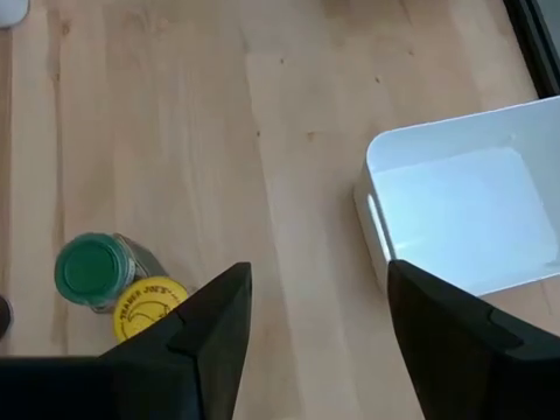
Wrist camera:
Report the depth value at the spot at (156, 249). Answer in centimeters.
34.1 centimeters.
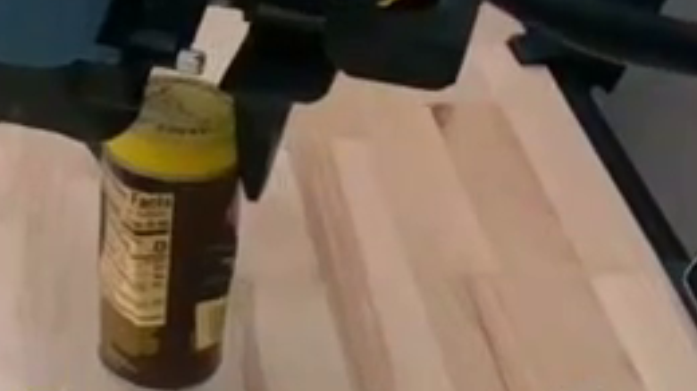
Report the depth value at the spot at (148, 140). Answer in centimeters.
27.3 centimeters.
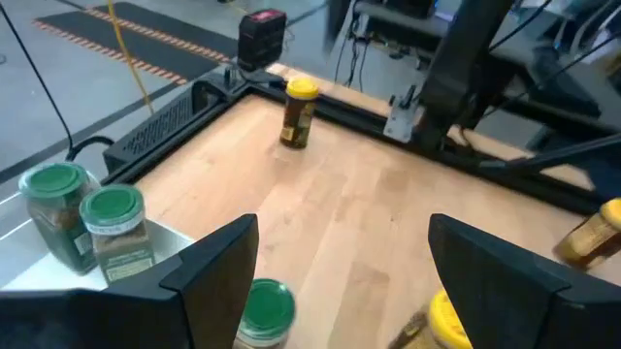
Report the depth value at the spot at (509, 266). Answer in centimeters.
6.8 centimeters.
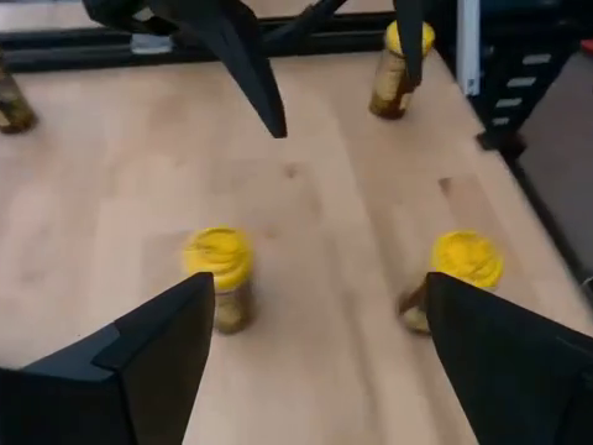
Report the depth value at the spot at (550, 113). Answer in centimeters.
183.2 centimeters.
